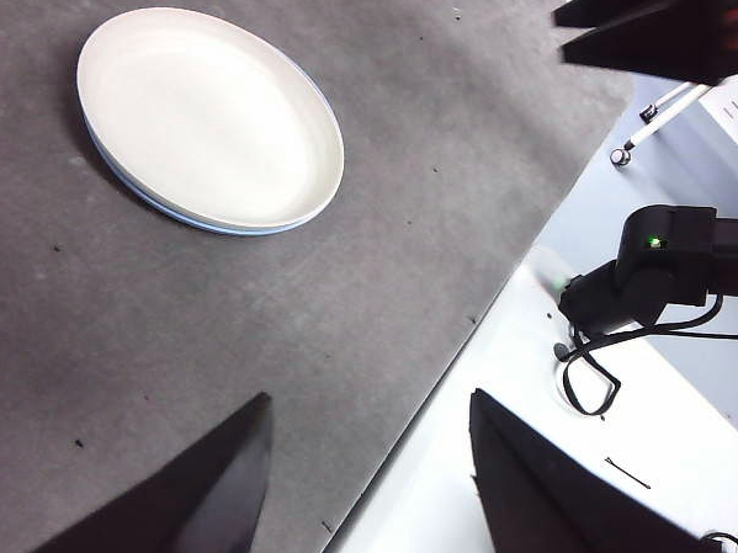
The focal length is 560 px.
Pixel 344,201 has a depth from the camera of 494 millimeters.
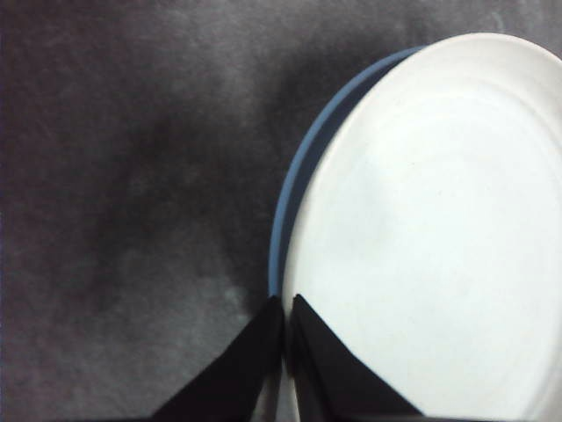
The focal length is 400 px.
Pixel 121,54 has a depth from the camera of 152 millimeters.
